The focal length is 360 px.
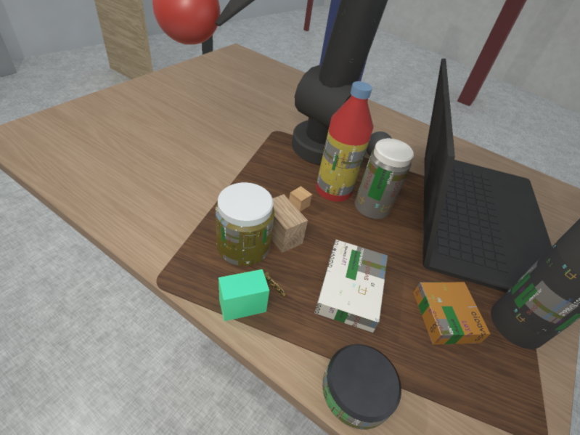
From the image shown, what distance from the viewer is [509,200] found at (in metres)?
0.702

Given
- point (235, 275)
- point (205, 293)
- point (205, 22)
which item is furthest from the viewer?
point (205, 293)

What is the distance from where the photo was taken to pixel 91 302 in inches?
50.82

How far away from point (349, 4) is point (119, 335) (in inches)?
46.87

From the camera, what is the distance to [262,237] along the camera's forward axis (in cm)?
49.4

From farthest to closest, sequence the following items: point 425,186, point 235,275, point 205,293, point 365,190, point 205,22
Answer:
point 425,186, point 365,190, point 205,293, point 235,275, point 205,22

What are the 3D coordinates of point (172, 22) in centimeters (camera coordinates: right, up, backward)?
(-11.7, 19.4, -35.8)

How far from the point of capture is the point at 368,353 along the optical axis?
423 mm

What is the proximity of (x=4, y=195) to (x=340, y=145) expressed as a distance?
5.519 ft

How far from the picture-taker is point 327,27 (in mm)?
1918

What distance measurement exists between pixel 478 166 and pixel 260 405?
0.923 metres

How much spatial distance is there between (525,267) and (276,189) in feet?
1.424

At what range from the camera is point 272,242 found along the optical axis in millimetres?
570

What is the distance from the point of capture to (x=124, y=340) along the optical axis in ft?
3.969

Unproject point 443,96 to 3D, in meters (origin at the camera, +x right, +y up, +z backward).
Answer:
(0.233, 0.183, -0.546)

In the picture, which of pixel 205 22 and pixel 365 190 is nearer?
pixel 205 22

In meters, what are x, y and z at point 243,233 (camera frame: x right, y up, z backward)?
(-0.061, -0.021, -0.474)

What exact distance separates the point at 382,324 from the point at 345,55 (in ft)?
1.434

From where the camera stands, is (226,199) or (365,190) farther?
(365,190)

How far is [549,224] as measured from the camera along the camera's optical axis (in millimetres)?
689

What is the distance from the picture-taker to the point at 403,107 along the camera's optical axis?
8.689 feet

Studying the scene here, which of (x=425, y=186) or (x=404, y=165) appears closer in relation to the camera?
(x=404, y=165)

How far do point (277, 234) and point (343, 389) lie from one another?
0.781ft
